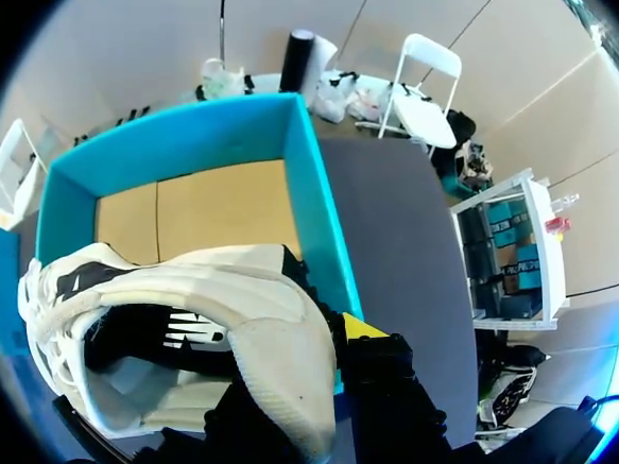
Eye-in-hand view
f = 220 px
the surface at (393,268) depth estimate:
342 millimetres
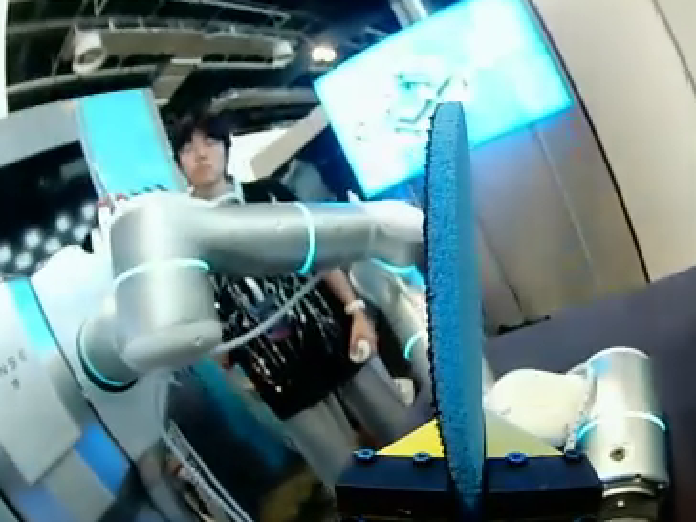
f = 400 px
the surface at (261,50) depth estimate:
4981 millimetres
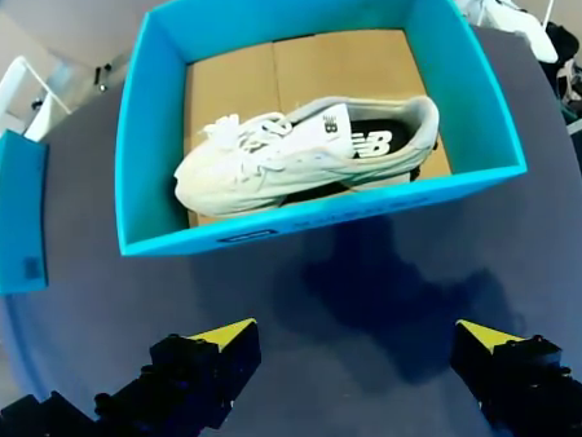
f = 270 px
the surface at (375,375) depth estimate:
300 millimetres
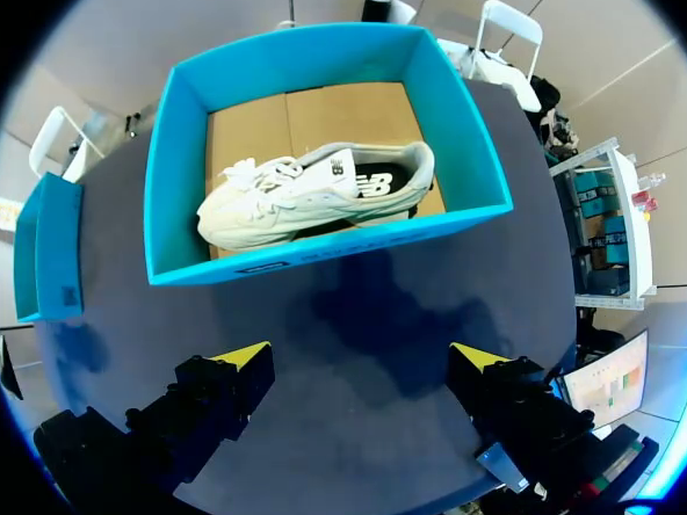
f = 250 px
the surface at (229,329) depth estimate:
314 millimetres
